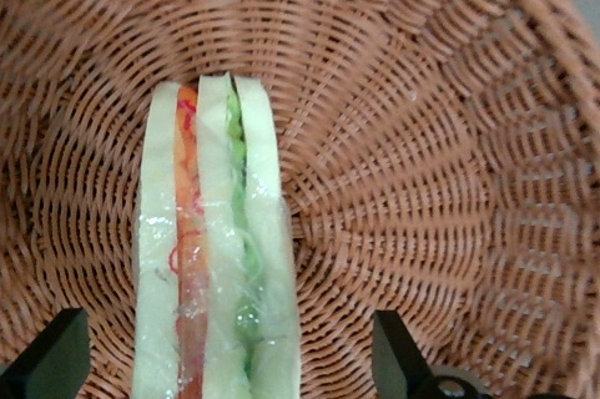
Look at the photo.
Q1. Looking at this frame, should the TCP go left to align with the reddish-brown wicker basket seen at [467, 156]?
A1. Nope.

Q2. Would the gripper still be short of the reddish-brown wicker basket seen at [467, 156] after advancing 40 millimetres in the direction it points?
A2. Yep.

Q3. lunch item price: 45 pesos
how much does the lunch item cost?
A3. the lunch item costs 45 pesos.

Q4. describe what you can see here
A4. a sandwich with pale bread and orange-red and green fillings lies in a woven brown basket, with clear wrap around it. two dark gripper fingers reach in from the bottom of the view, open on either side of the sandwich.

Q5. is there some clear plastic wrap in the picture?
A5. yes, there is

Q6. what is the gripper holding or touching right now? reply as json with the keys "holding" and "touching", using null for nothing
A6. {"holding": null, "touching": null}

